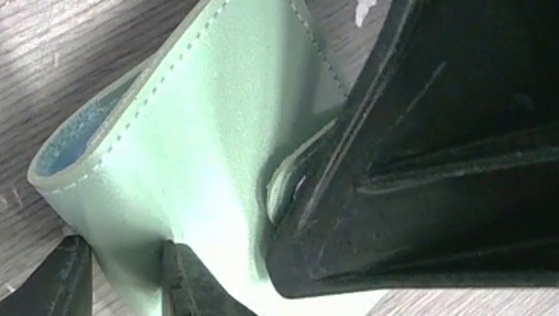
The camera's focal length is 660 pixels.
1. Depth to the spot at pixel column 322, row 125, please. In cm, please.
17.2
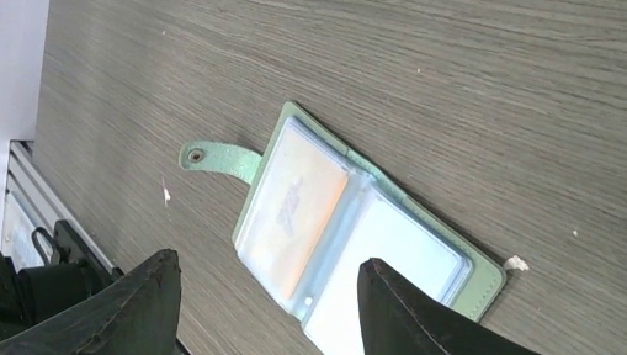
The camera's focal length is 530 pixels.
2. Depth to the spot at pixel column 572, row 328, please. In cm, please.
20.8
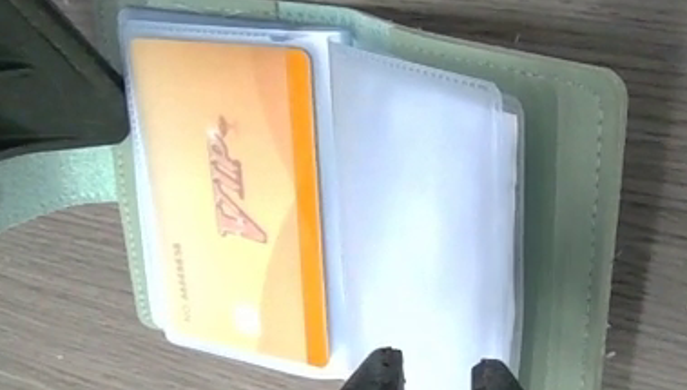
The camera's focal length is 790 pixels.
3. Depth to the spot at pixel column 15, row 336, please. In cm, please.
30.7
